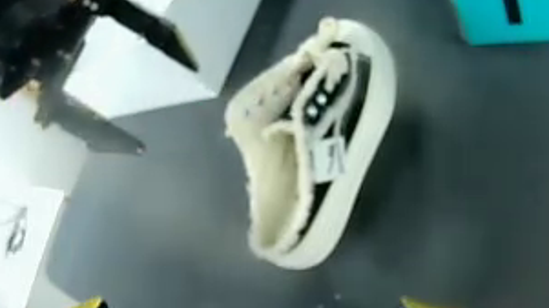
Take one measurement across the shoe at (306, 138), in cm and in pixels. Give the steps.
Real size ≈ 13.8 cm
Endpoints: (227, 105), (368, 165)
Size in the image = √((368 - 227)² + (165 - 105)²) = 153 px
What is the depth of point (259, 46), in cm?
55.4
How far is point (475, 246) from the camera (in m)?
0.25
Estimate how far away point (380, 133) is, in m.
0.34
